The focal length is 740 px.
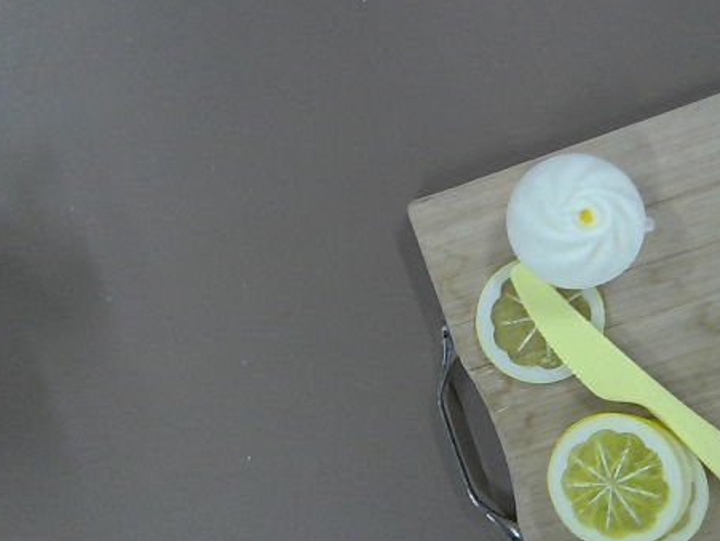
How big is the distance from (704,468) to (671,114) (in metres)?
0.162

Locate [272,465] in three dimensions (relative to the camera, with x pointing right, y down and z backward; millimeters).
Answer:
(-44, 98, -382)

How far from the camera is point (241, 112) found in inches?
14.94

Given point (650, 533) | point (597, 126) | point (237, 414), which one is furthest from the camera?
point (237, 414)

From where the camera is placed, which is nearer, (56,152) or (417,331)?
(417,331)

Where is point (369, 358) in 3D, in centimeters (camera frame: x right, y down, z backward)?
(0.5, 4.3, -37.2)

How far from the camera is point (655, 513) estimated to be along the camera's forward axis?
0.322m

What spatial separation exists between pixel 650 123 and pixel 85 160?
0.285 meters

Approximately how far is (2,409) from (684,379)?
0.344 metres

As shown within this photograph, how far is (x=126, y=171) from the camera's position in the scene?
15.39 inches

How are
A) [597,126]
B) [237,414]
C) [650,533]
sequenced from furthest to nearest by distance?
[237,414], [597,126], [650,533]

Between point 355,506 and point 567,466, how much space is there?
0.359ft

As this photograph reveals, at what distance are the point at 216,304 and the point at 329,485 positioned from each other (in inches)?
4.23

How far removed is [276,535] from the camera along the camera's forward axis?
1.254 ft

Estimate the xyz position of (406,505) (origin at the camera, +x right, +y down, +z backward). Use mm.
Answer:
(23, 115, -371)

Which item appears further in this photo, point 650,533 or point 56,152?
point 56,152

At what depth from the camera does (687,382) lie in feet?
1.096

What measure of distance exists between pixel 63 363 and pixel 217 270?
9.7cm

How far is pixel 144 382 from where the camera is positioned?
39.2 centimetres

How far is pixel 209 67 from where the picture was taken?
0.382 m

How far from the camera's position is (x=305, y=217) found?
0.375m

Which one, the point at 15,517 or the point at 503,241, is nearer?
the point at 503,241

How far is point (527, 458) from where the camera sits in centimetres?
34.4
